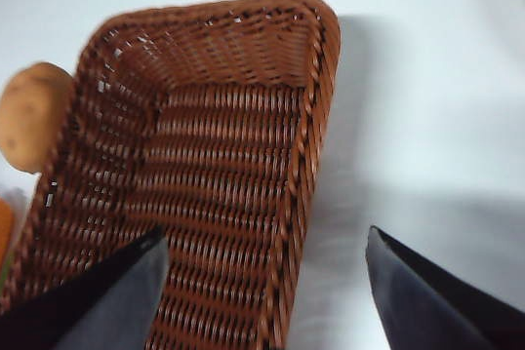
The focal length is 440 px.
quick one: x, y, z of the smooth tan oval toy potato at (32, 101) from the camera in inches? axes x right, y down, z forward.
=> (-7.3, -1.6, 13.8)
